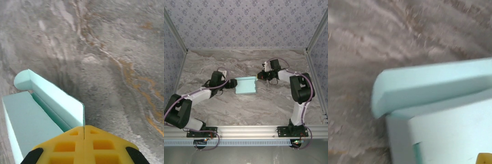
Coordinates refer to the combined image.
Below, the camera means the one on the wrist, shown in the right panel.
how far forward along the tool axis is the paper box @ (466, 136) relative to the finger tips
In centimeters, please.
Answer:
4.7 cm
Are you pointing at the paper box @ (466, 136) closely enough that the miss is under 4.2 cm? (Y/N)
Answer:
N
